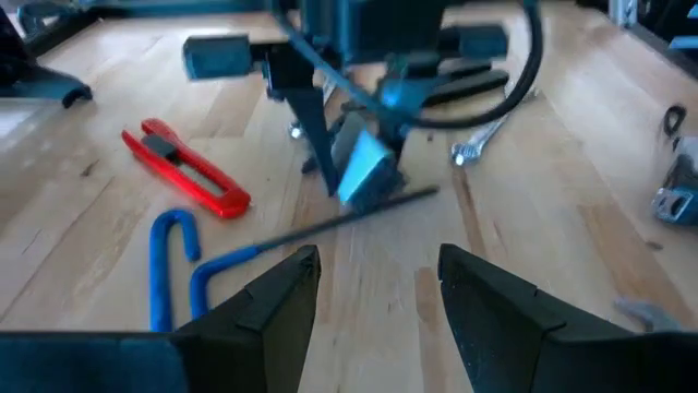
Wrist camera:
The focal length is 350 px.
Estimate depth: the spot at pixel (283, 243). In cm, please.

Approximately 21.5cm.

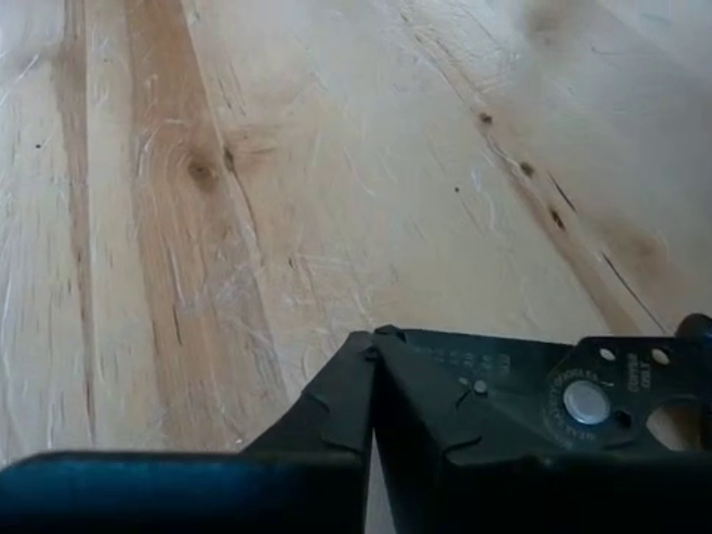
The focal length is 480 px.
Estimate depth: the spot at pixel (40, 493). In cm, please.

Approximately 3.3cm.

